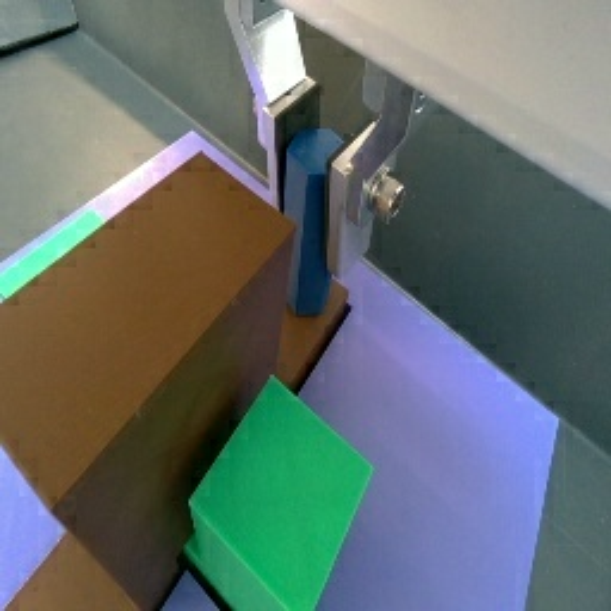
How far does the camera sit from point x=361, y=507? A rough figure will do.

about 14 cm

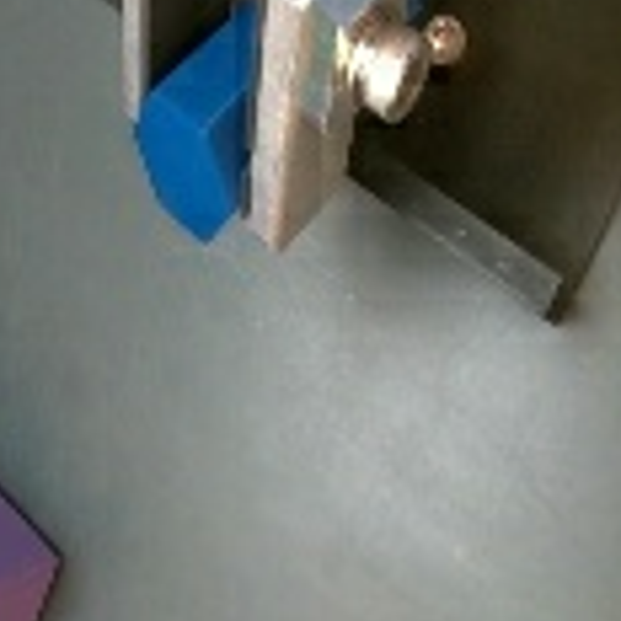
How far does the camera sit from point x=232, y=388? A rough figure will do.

about 24 cm

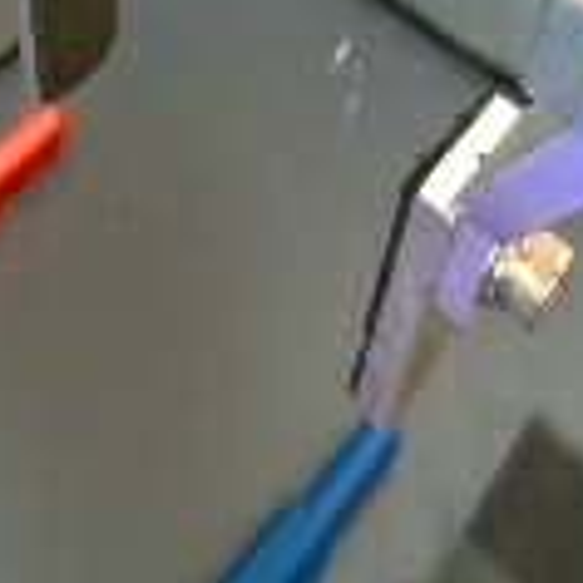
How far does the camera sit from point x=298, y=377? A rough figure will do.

about 31 cm

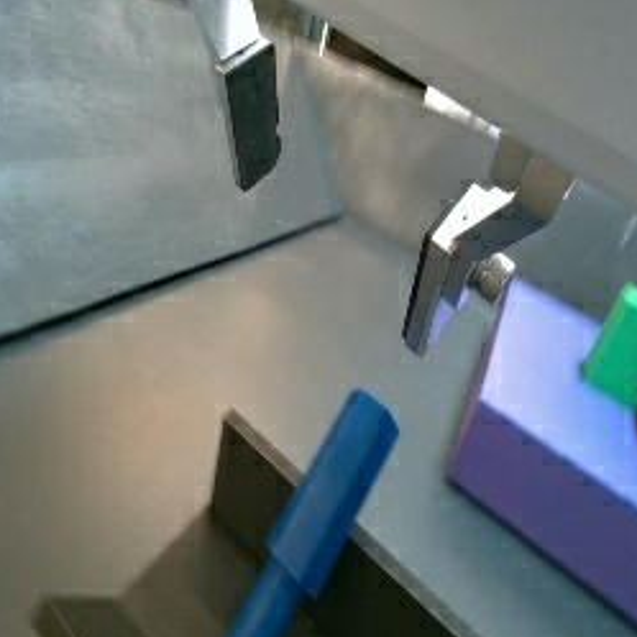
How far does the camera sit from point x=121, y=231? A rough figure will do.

about 30 cm

